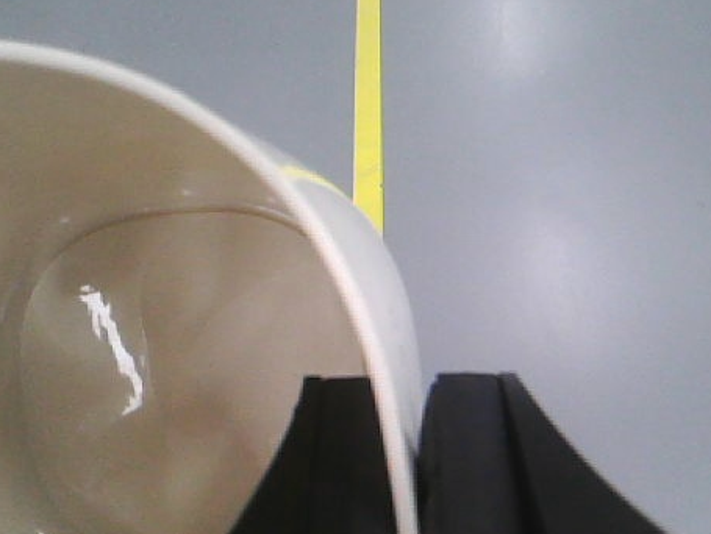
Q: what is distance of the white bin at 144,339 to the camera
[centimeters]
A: 21.4 centimeters, roughly.
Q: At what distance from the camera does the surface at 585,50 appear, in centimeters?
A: 152.4 centimeters, roughly.
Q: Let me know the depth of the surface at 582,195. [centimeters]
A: About 135.2 centimeters.
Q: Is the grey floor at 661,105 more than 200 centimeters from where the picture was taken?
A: no
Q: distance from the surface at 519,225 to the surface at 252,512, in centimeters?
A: Just about 127.3 centimeters.
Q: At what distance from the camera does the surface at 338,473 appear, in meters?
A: Its depth is about 0.097 meters.
